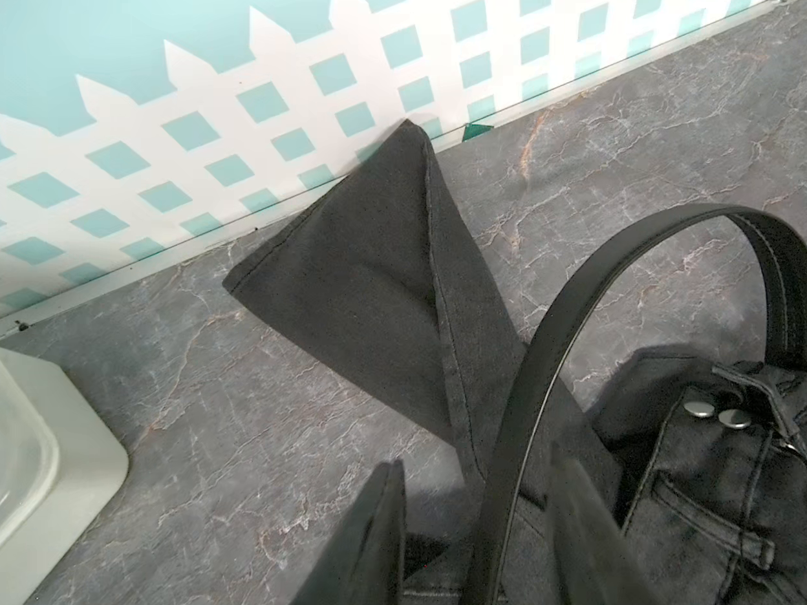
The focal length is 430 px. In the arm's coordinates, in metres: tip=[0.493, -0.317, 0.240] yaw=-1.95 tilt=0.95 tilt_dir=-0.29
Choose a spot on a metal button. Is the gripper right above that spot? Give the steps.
Metal button: at (735, 419)
Going straight down, the gripper lands at: (504, 487)
Offset right in the image ≈ 0.135 m
Offset up in the image ≈ 0.032 m
Image right, in the arm's axes = (cos(yaw), sin(yaw)) = (cos(-1.95), sin(-1.95)) = (-0.370, -0.929)
Image up, in the arm's axes = (-sin(yaw), cos(yaw)) = (0.929, -0.370)
Move = offset right × image right + offset up × image up = 0.135 × (-0.370, -0.929) + 0.032 × (0.929, -0.370) = (-0.020, -0.137) m
New position = tip + move = (0.493, -0.317) + (-0.020, -0.137) = (0.473, -0.454) m
Length of the move = √((-0.020)² + (-0.137)²) = 0.138 m
Lined up (within 0.02 m)? 0.138 ≥ 0.02, so no
